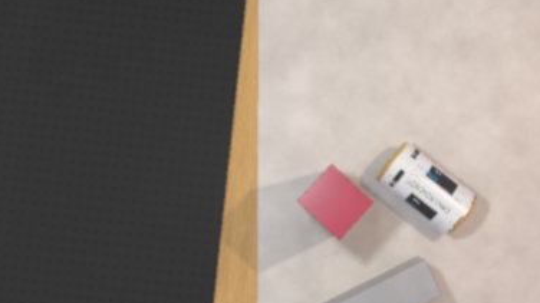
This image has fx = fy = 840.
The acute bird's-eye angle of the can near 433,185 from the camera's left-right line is 38 deg.
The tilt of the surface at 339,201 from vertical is 90 deg.
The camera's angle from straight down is 5 deg.
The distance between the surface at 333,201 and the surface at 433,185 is 161 millimeters.
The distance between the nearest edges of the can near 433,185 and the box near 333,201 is 29 millimeters.
